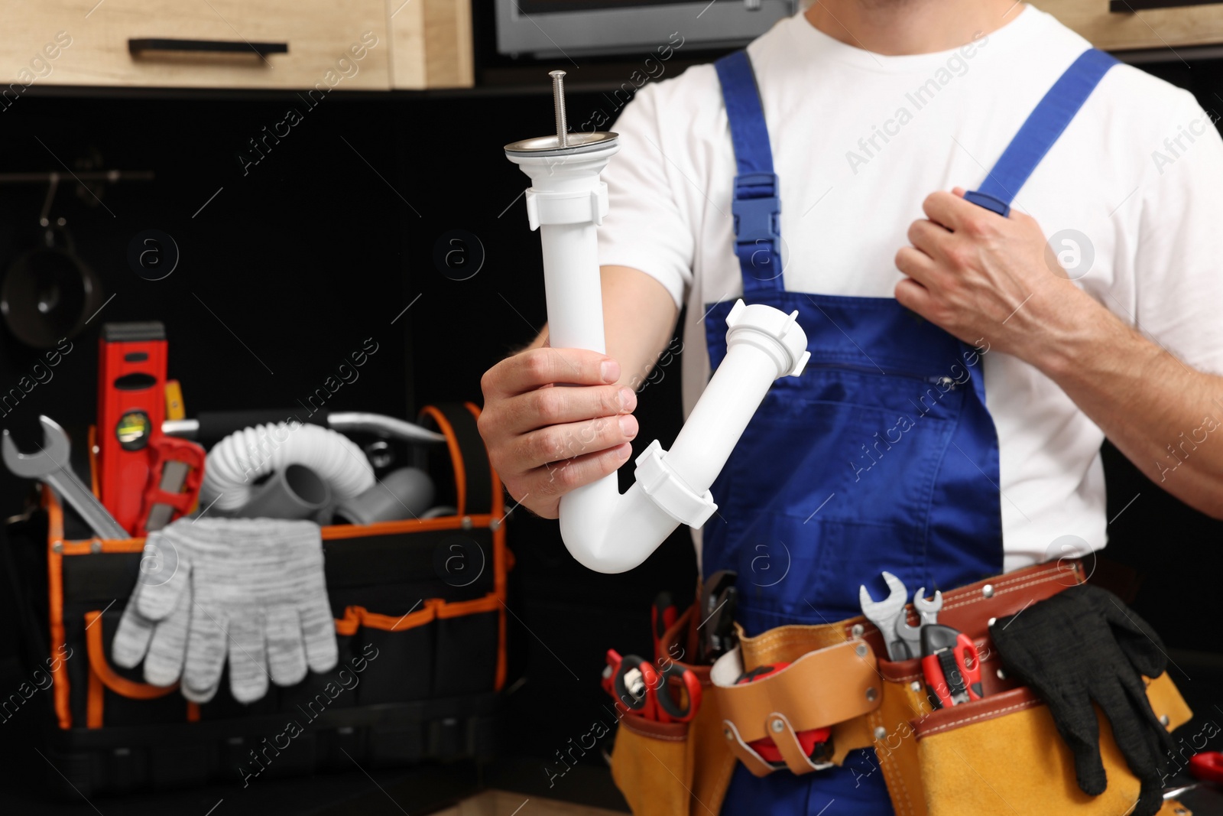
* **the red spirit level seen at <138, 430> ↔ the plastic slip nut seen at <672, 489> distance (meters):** 0.73
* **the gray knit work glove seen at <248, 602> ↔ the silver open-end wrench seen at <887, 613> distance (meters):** 0.57
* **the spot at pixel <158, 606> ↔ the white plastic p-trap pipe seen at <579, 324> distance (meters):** 0.64
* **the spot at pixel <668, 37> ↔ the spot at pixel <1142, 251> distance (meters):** 0.59
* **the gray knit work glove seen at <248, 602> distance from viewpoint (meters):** 1.55
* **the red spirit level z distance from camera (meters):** 1.58
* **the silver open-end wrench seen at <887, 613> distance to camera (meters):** 1.30
